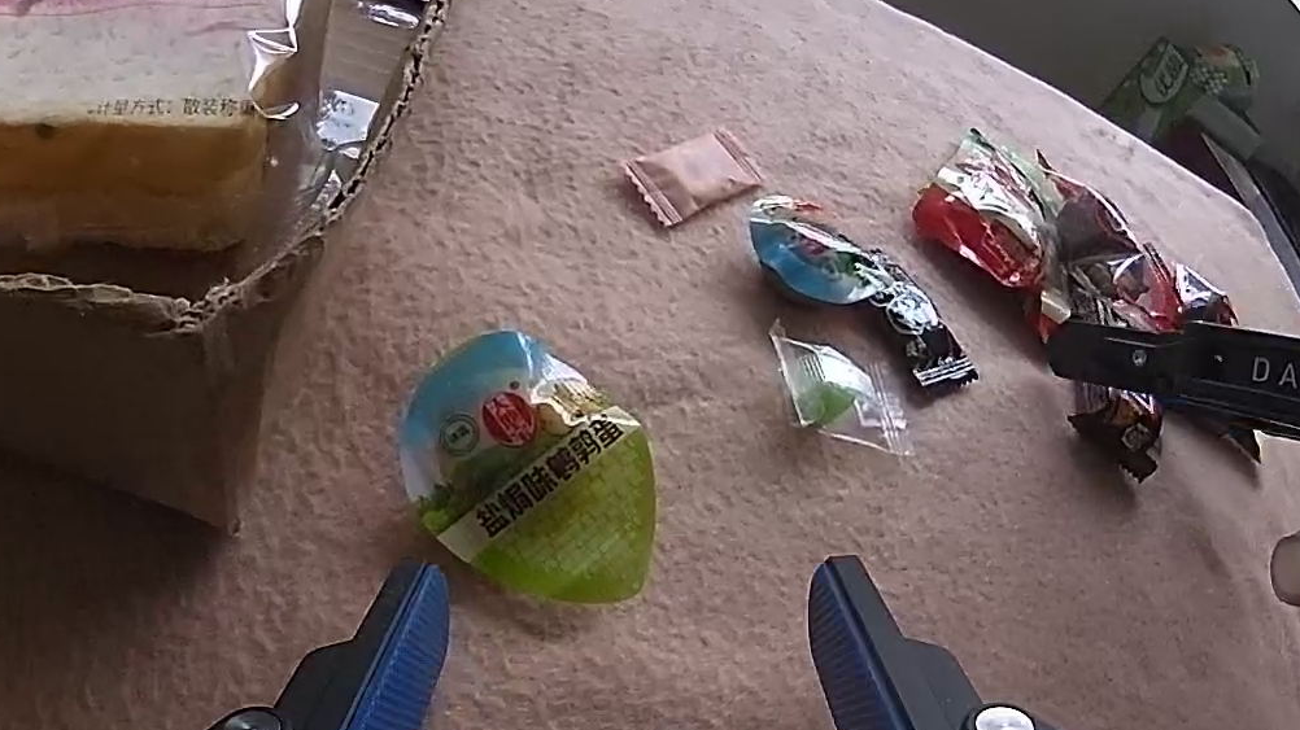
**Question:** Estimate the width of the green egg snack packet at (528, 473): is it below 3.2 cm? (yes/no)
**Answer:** no

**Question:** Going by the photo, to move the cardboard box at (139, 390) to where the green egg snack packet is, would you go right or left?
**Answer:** right

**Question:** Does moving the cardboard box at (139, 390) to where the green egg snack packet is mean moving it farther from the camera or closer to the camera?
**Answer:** farther

